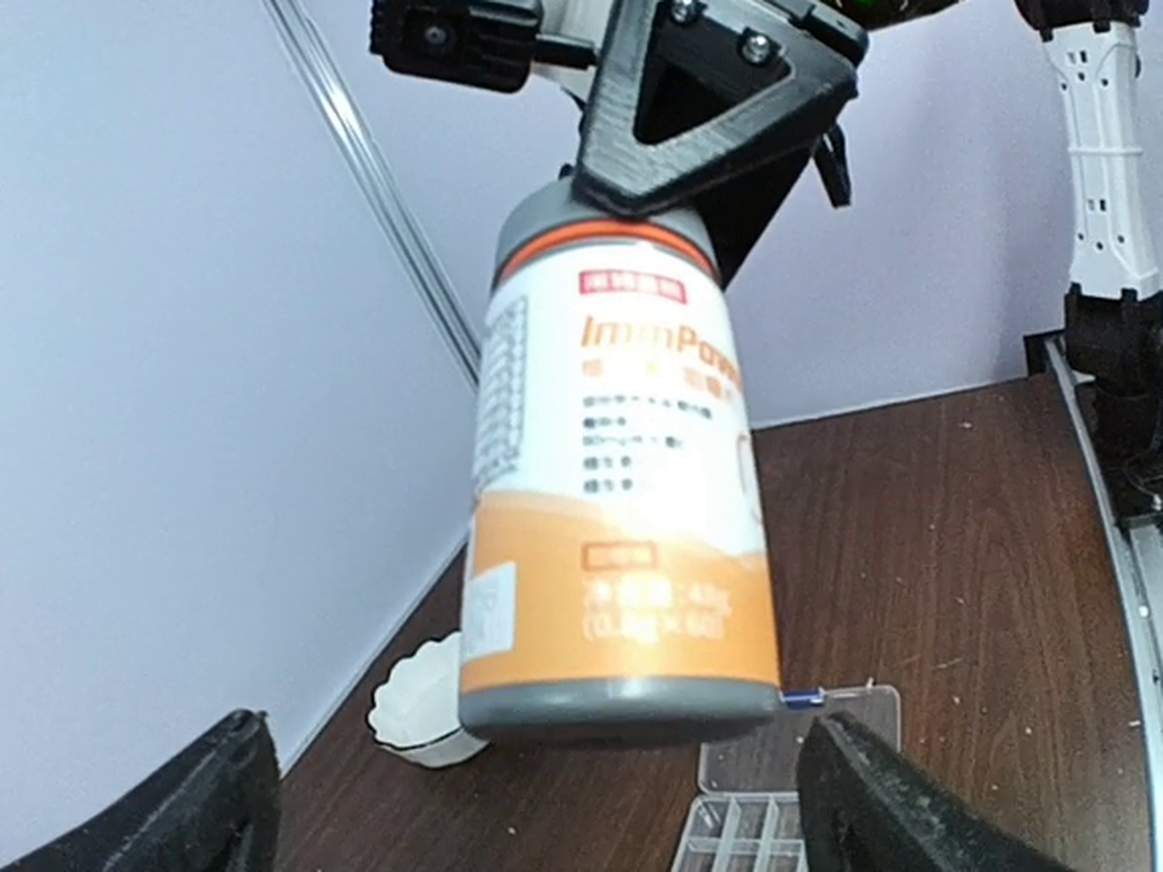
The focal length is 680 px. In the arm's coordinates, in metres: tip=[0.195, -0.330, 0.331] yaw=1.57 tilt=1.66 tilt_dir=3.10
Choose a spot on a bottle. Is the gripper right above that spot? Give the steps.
Bottle: pixel (621, 624)
Where the gripper would land: (542, 759)
Gap right in the picture ≈ 0.020 m
Gap up in the picture ≈ 0.002 m
Picture right, in the arm's axes = (cos(yaw), sin(yaw)) = (cos(1.57), sin(1.57)) = (0.001, 1.000)
Picture up, in the arm's axes = (-sin(yaw), cos(yaw)) = (-1.000, 0.001)
Move = gap right * picture right + gap up * picture up = 0.020 * (0.001, 1.000) + 0.002 * (-1.000, 0.001) = (-0.002, 0.020) m
Target = tip + move = (0.195, -0.330) + (-0.002, 0.020) = (0.193, -0.310) m
Length of the move = sqrt((-0.002)^2 + 0.020^2) = 0.02010 m
Lined up (within 0.02 m)? 0.02010 >= 0.02, so no
